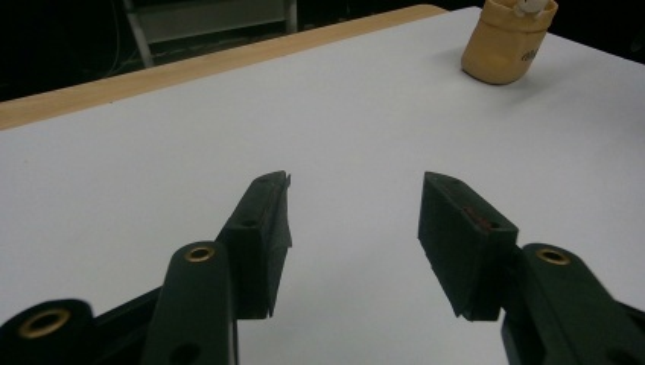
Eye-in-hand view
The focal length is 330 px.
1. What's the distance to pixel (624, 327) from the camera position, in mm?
Roughly 49 mm.
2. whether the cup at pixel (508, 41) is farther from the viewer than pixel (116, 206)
Yes
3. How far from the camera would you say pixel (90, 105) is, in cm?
36 cm from the camera.
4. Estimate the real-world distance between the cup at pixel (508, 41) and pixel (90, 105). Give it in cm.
They're about 46 cm apart.
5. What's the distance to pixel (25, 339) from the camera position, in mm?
Around 49 mm.
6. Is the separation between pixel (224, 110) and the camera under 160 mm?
No
